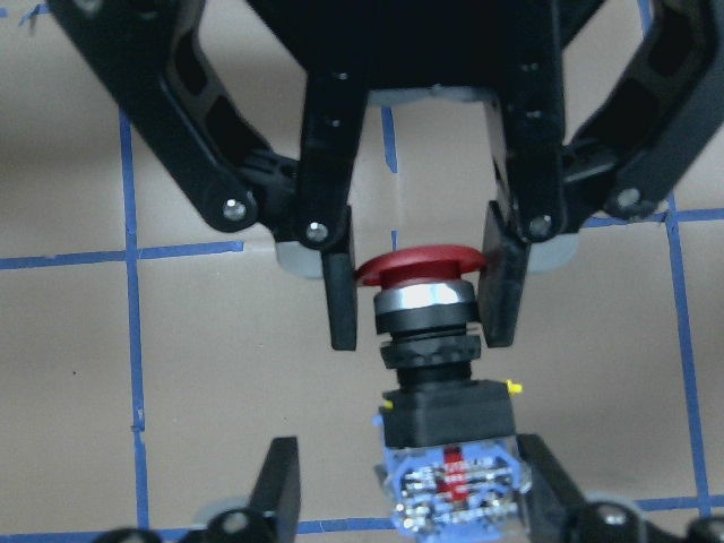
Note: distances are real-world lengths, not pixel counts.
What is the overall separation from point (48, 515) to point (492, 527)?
492 millimetres

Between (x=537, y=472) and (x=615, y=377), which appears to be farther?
(x=615, y=377)

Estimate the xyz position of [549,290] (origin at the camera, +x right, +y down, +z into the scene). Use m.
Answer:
(0.155, 0.019, 0.450)

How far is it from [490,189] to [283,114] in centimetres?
19.7

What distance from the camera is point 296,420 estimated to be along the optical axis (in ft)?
1.48

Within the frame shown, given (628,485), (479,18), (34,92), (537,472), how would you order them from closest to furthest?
(479,18) → (537,472) → (628,485) → (34,92)

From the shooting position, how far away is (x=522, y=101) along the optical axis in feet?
0.32

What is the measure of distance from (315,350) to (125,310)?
17.4 cm

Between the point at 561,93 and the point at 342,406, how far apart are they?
38.7cm

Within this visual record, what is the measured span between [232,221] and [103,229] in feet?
1.34

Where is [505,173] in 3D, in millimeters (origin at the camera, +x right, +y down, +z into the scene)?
(29, -20, 111)

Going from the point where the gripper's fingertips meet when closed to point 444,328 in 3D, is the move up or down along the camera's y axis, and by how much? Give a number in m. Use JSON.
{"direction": "up", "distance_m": 0.043}

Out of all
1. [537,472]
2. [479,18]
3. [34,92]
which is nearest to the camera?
[479,18]

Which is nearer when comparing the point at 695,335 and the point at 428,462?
the point at 428,462

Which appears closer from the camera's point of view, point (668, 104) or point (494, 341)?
point (668, 104)

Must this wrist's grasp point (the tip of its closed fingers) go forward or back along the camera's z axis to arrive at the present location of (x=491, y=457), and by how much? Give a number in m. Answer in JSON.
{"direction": "back", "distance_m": 0.027}

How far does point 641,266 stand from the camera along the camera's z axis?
1.470ft

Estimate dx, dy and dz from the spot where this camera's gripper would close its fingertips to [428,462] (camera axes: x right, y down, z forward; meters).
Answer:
(0.004, -0.010, -0.025)

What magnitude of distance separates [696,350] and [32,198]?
0.60m

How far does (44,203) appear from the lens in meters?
0.47

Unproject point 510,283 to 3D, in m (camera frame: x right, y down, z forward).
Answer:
(0.036, 0.004, 0.132)

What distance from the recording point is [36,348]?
466 millimetres

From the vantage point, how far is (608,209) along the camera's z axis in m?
0.12

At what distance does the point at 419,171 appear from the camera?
1.518ft

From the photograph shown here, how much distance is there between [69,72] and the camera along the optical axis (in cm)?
48.4

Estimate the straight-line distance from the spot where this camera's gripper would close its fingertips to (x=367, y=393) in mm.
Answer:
295

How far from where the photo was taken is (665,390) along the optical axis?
1.442 ft
